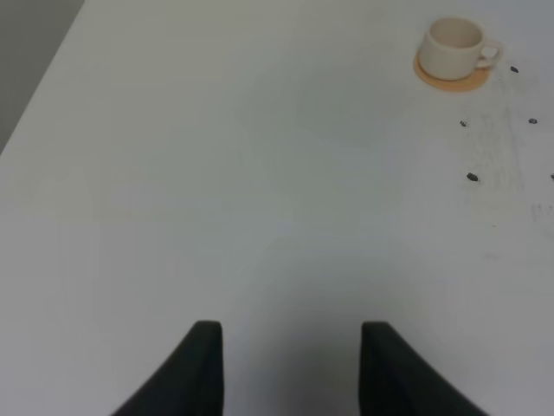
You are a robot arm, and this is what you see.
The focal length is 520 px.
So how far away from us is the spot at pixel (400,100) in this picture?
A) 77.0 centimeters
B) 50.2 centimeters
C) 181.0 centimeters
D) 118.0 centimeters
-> B
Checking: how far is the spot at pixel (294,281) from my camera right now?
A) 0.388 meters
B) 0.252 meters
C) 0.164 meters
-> A
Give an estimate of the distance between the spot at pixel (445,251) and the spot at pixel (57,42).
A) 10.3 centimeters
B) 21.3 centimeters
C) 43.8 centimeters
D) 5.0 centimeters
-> C
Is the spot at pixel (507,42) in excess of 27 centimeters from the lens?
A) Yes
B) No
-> A
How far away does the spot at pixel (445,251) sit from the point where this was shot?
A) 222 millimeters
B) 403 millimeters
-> B
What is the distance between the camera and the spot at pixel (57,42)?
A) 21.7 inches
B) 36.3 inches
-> A
